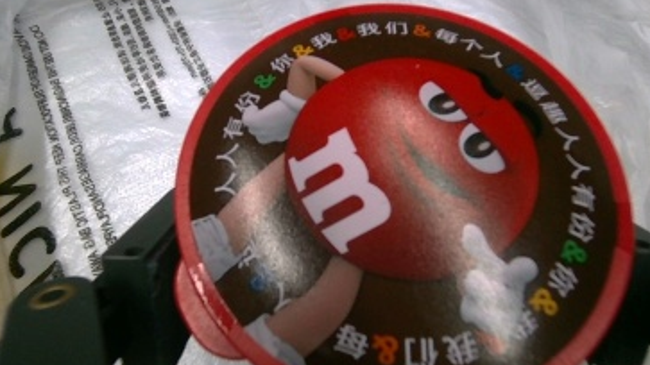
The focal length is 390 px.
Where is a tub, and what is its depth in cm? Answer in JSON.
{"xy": [401, 188], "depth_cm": 4.7}
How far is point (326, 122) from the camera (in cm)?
5.1
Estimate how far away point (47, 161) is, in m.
0.135
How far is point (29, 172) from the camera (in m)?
0.133
